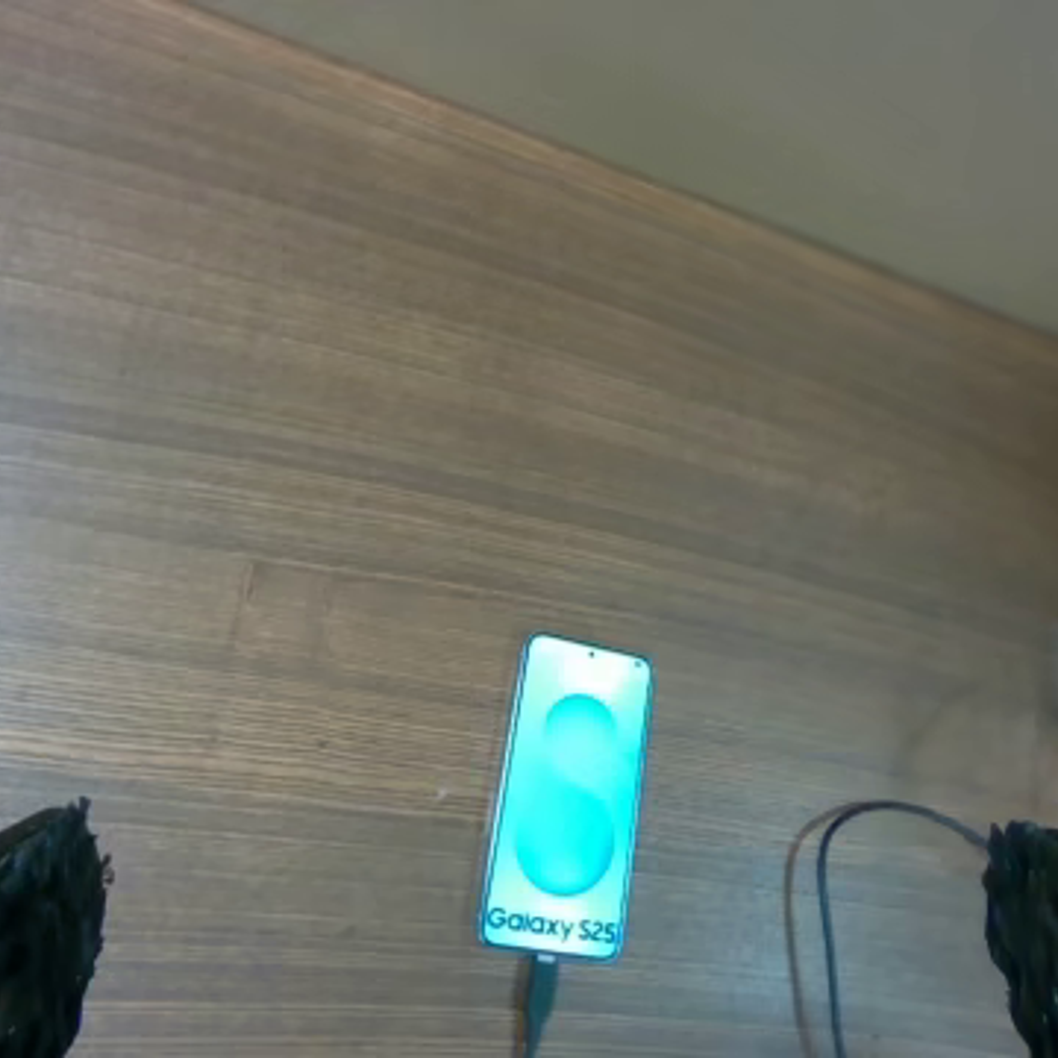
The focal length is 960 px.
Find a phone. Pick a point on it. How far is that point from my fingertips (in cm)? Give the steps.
Where the fingertips would meet: at (556, 868), depth ≈ 9.5 cm
Phone: at (568, 809), depth ≈ 45.8 cm
Forward = object depth - fingertip depth = 45.8 - 9.5 = 36.3 cm
Right of the fingertips ≈ 0.2 cm
Down from the fingertips ≈ 10.0 cm
Straight-line distance = √(forward² + right² + down²) = √(36.3² + 0.2² + 10.0²) = 37.7 cm
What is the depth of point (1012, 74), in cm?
49.1
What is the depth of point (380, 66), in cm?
52.6
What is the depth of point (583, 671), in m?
0.477
